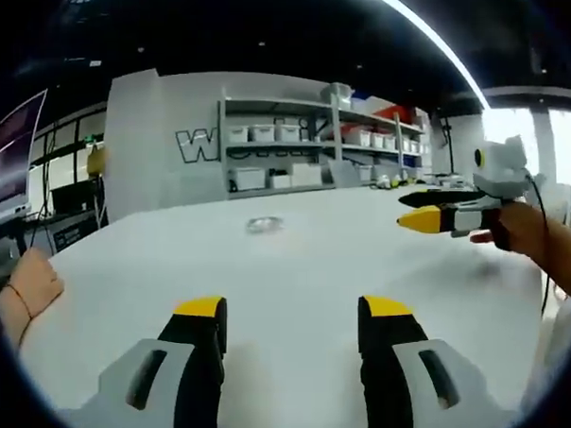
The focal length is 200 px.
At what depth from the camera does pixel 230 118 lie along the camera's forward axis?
2.444 m

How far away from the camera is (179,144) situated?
221.2cm

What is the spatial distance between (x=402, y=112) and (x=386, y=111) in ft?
1.273

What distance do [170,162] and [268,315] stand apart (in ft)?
8.519

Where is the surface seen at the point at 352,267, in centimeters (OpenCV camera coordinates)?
(10.1, 8.2, 28.6)

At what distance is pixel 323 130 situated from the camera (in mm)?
2808

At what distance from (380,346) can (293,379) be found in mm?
99

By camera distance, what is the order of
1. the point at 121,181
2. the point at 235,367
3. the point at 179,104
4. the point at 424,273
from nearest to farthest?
the point at 235,367 < the point at 424,273 < the point at 121,181 < the point at 179,104

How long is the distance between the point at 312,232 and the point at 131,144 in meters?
2.557

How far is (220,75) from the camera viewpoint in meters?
2.235

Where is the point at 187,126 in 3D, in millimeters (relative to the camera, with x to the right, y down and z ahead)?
(-1284, -1136, 2211)

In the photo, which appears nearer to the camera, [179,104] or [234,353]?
[234,353]

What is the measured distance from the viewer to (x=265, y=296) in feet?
0.774

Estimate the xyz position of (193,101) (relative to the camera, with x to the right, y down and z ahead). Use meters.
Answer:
(-1.253, -1.501, 2.182)

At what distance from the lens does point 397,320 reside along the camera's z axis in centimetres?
7.7

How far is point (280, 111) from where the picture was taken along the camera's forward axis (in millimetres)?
2619

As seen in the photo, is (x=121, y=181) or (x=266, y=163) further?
(x=266, y=163)

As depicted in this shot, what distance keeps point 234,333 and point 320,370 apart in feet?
0.302

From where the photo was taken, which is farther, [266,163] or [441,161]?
[441,161]

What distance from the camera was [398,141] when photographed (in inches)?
124.05

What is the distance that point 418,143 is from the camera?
3.695 metres

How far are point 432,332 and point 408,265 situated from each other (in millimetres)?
148

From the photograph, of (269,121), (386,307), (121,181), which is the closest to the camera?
(386,307)
